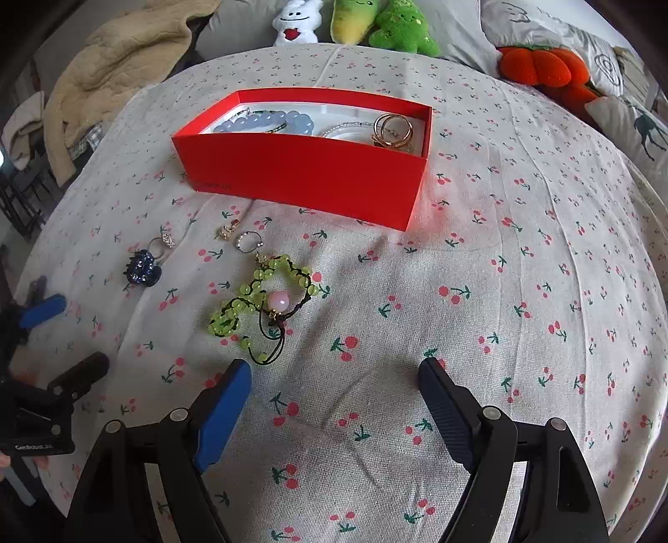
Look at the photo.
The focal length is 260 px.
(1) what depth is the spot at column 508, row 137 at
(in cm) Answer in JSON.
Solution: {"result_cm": 23.0}
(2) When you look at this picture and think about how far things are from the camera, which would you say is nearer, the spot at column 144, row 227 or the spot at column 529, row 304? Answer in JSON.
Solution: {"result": "spot at column 529, row 304"}
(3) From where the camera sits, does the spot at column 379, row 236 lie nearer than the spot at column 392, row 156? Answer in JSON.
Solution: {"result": false}
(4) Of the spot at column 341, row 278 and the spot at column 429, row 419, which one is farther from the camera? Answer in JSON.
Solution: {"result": "spot at column 341, row 278"}
